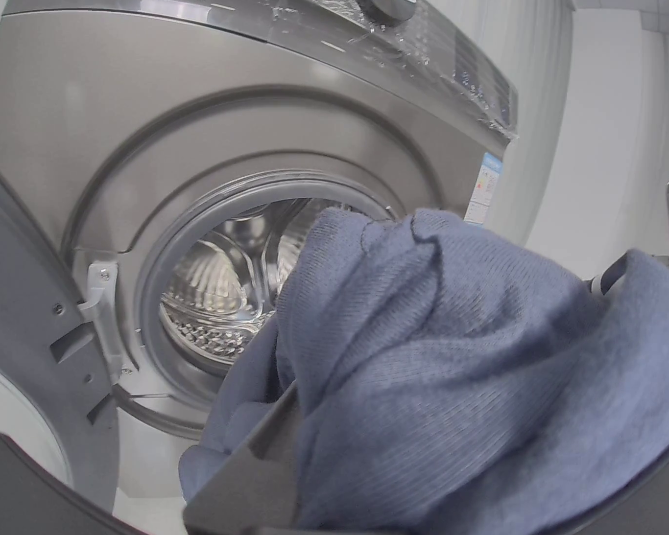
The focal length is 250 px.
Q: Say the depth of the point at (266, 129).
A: approximately 7.0 inches
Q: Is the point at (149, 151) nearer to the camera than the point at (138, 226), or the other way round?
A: the point at (149, 151)
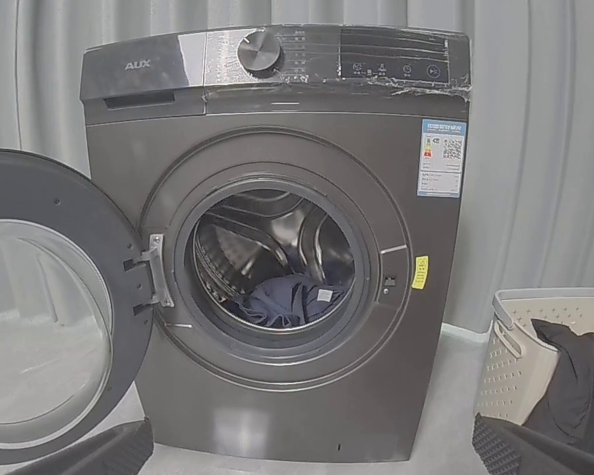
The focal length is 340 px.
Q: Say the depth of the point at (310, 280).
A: approximately 32.6 inches
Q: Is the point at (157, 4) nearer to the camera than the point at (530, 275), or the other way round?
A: the point at (157, 4)
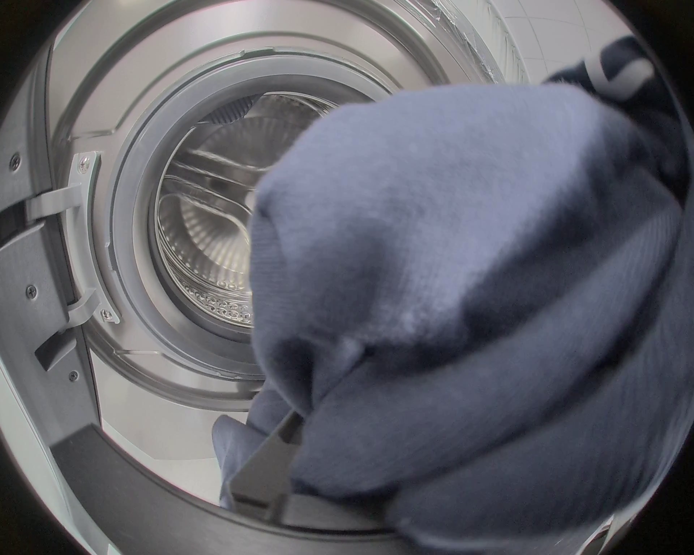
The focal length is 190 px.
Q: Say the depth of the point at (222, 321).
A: approximately 8.5 inches
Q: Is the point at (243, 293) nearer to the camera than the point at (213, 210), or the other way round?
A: the point at (213, 210)
